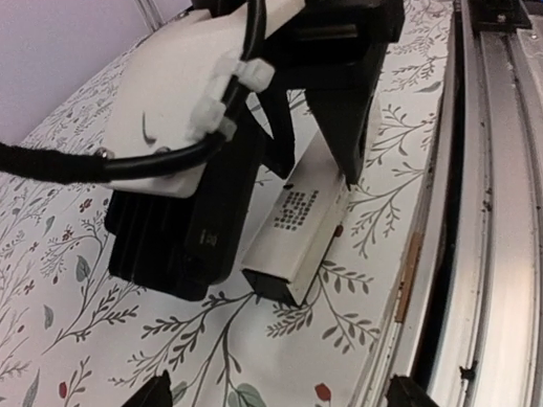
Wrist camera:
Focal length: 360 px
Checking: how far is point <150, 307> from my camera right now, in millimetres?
196 mm from the camera.
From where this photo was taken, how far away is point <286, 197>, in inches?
Estimated at 7.3 in.
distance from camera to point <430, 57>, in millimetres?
Estimated at 295 mm.
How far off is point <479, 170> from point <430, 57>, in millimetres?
Just about 162 mm.
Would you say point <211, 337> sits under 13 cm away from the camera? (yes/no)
No
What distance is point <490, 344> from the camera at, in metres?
Close to 0.122 m.
